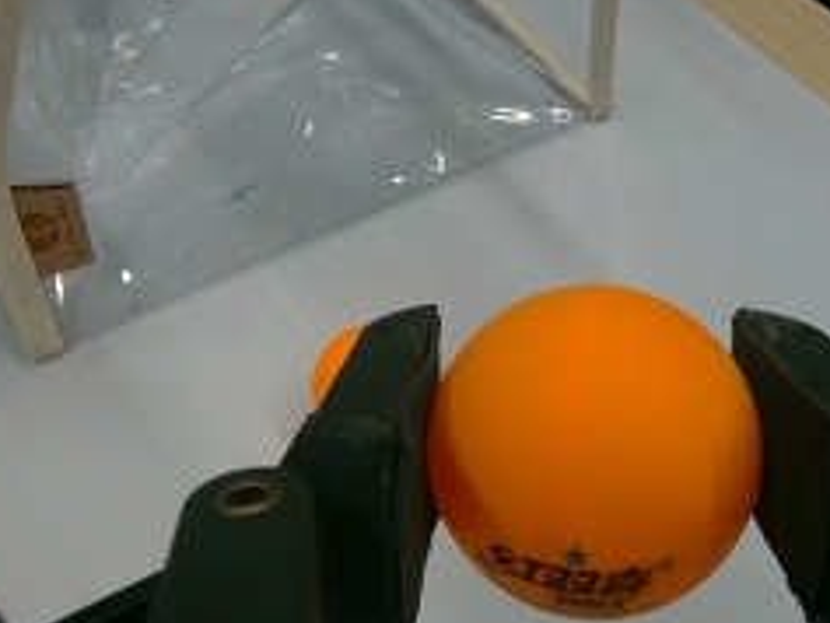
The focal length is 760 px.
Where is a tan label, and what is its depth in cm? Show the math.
Pixel: (47, 208)
Endpoints: (41, 185), (67, 269)
Span in the image = sqrt((67 - 41)^2 + (269 - 185)^2) = 88 px
Physical span: about 2.9 cm
Distance from the camera = focal length * physical span / span in the image = 760 * 2.9 / 88 = 25.0 cm
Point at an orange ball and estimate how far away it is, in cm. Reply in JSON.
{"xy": [593, 439], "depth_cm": 7.7}
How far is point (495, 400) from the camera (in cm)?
8.2
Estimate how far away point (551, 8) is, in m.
0.390
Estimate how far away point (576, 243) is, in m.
0.304
